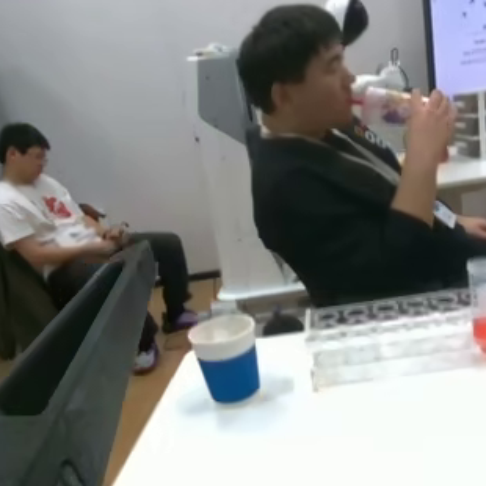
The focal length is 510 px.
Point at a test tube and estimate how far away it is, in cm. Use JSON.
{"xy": [482, 265], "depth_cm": 56.9}
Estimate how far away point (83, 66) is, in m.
3.173
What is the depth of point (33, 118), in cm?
326.1
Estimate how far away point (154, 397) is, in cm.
212.3
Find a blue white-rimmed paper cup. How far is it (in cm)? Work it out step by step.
Position in the image: (223, 337)
Edge pixels: (217, 317), (247, 398)
Apparent span = √((247 - 217)² + (398 - 317)²) = 86 px
Physical span ≈ 10.4 cm
Depth = focal length · physical span / apparent span = 510 · 10.4 / 86 = 61.7 cm
